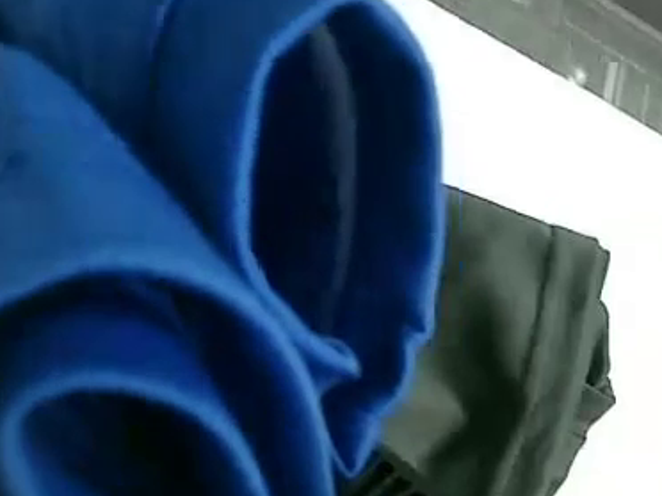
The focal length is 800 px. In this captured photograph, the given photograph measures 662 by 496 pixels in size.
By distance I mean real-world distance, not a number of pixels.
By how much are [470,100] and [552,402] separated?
19.1 cm

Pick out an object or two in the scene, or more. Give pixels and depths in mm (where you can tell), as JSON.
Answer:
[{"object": "dark shirt", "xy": [520, 354], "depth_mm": 269}, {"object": "bunched blue shirt", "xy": [130, 248]}]

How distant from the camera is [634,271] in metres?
0.430

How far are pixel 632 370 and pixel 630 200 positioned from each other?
0.304 feet

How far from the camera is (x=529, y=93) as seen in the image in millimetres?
427

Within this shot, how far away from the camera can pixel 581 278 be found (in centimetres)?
28.1

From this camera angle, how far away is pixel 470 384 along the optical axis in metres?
0.271

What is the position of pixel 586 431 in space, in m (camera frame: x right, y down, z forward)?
(0.087, 0.063, 0.273)

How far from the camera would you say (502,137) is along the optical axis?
16.28 inches

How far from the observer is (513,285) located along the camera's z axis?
0.276 meters

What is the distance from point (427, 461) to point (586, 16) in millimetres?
1429

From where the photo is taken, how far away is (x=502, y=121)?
41.6cm

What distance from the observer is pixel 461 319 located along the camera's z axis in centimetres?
27.5

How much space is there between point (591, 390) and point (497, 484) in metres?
0.047

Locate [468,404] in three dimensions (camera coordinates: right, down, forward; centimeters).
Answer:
(4.7, 5.3, 27.0)
